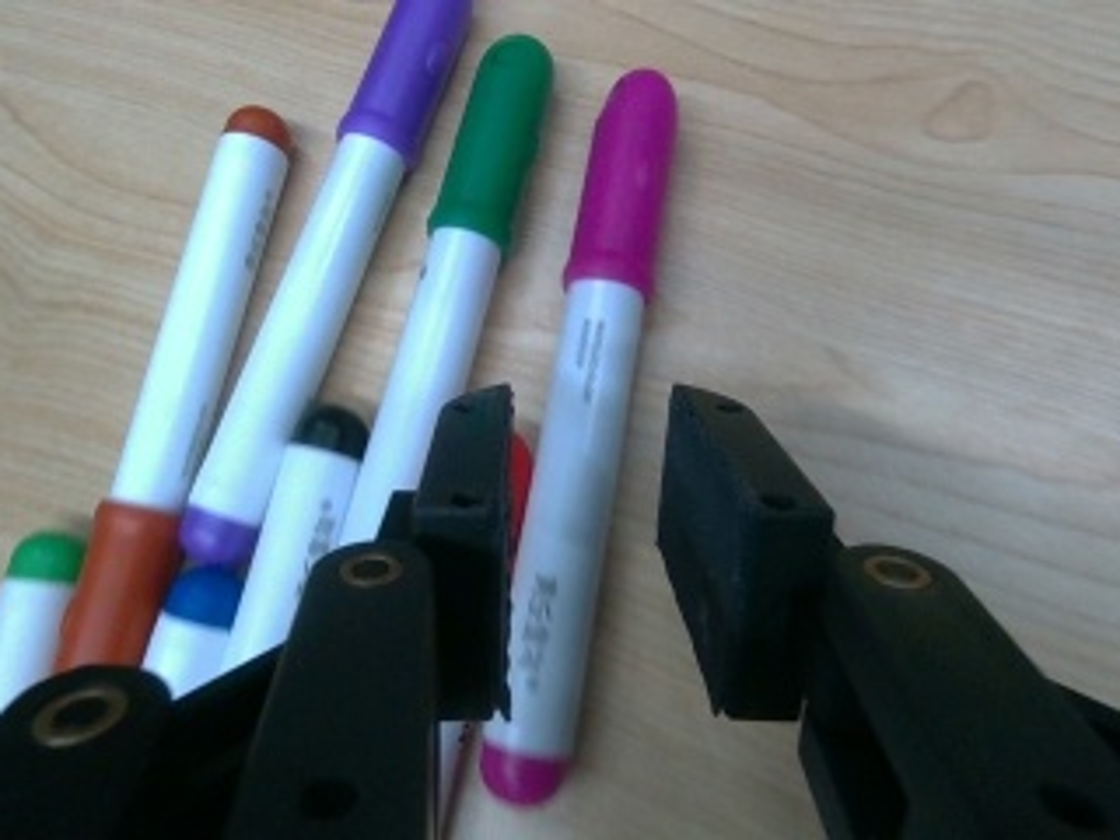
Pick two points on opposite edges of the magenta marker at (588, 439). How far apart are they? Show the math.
Real size ≈ 1.3 cm
Endpoints: (544, 431), (619, 445)
Size in the image = √((619 - 544)² + (445 - 431)²) = 76 px
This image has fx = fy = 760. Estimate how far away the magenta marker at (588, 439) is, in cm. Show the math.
Distance from the camera = focal length · real size / size in the image = 760 · 1.3 / 76 = 13.0 cm
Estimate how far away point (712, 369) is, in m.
0.14
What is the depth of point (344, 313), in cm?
15.4
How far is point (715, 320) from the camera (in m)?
0.15
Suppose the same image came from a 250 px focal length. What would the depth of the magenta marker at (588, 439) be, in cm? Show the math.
Distance from the camera = focal length · real size / size in the image = 250 · 1.3 / 76 = 4.3 cm
